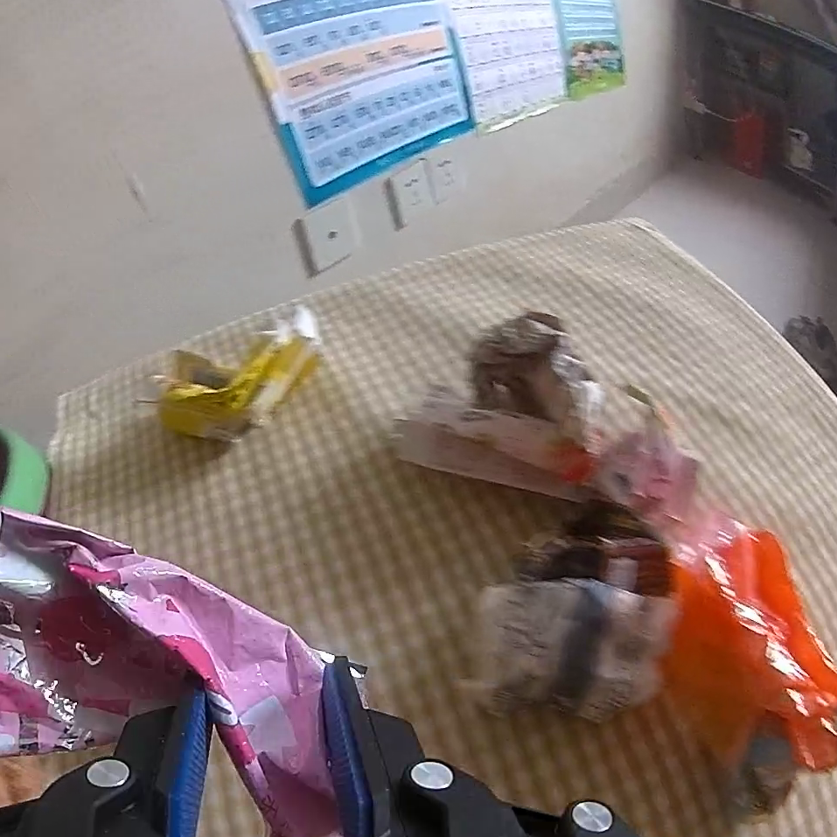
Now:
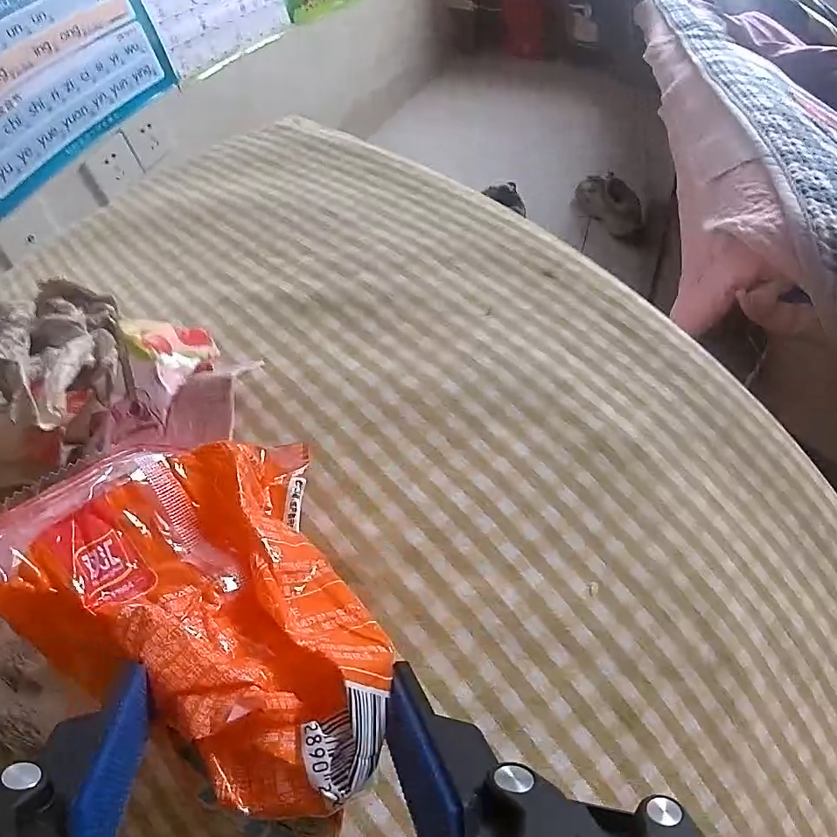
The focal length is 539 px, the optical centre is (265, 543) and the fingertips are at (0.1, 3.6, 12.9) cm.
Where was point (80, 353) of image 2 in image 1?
[598, 396]
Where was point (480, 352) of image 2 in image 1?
[814, 492]
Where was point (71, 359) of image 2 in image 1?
[592, 398]
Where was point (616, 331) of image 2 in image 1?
out of view
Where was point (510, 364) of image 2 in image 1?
[829, 506]
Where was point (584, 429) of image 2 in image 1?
out of view
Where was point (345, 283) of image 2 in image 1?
[731, 405]
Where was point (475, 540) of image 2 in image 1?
[812, 624]
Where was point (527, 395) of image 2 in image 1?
out of view
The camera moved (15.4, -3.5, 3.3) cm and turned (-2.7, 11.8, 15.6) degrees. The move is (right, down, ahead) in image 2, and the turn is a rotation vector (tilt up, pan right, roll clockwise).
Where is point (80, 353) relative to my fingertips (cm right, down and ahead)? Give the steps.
Same point in image 1: (598, 396)
Lens distortion: too large to triangulate
Estimated depth ≈ 19.2 cm
Right of the camera ≈ -7.2 cm
Down from the camera ≈ -7.4 cm
From the fingertips = (right, down, depth) - fingertips = (-7.2, -7.4, 19.2) - (0.1, 3.6, 12.9) = (-7.3, -11.0, 6.3) cm
Between the fingers? no
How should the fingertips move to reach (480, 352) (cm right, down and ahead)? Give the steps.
Same point in image 1: (814, 492)
Lens distortion: too large to triangulate
Estimated depth ≈ 19.5 cm
Right of the camera ≈ 8.7 cm
Down from the camera ≈ -7.7 cm
From the fingertips = (right, down, depth) - fingertips = (8.7, -7.7, 19.5) - (0.1, 3.6, 12.9) = (8.6, -11.3, 6.6) cm
Between the fingers? no
